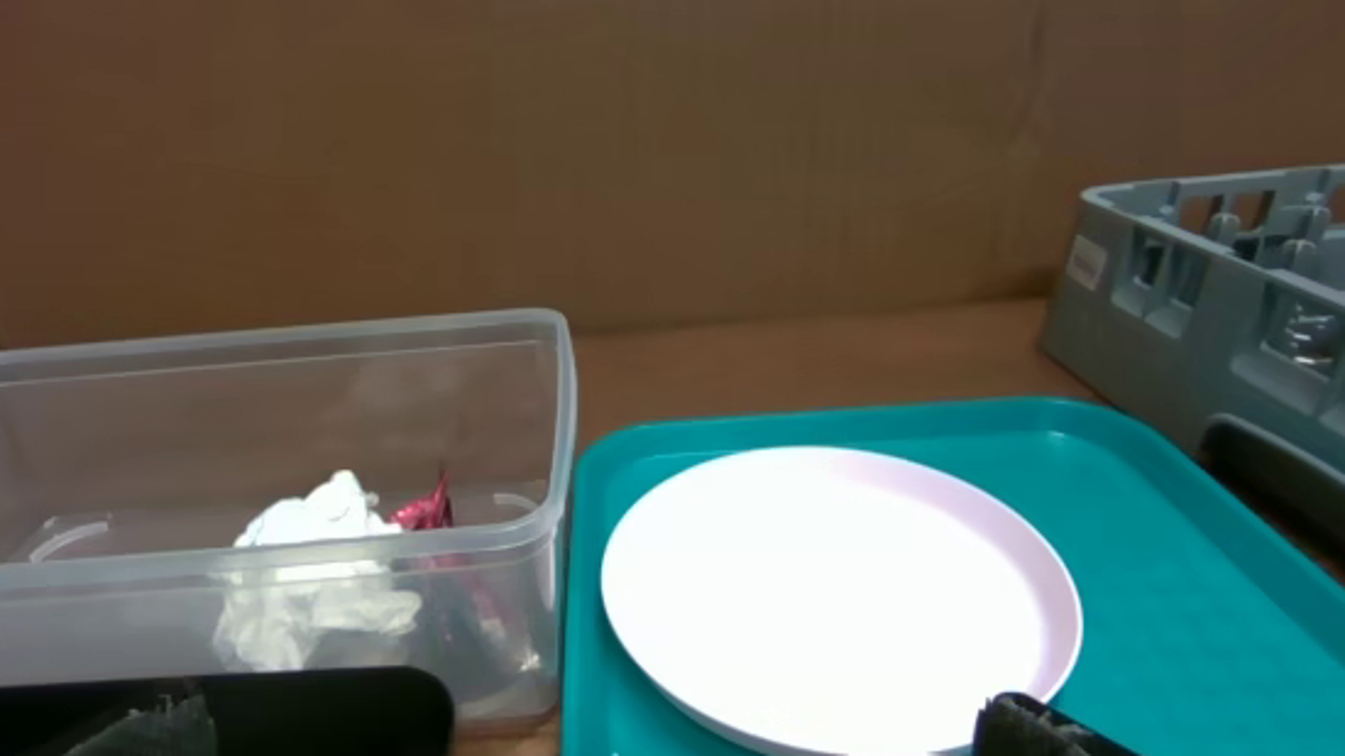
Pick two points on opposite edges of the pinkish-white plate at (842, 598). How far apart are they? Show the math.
True size ≈ 18.2 cm
Opposite edges: (609, 619), (1072, 583)
Size in pixels = √((1072 - 609)² + (619 - 583)²) = 464 px
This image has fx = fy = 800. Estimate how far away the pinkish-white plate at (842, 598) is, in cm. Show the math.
Depth = focal length × true size / size in pixels = 800 × 18.2 / 464 = 31.4 cm
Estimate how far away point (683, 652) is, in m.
0.314
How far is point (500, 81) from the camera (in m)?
0.533
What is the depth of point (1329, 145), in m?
0.563
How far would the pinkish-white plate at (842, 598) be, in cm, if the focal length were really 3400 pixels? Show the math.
Depth = focal length × true size / size in pixels = 3400 × 18.2 / 464 = 133.4 cm
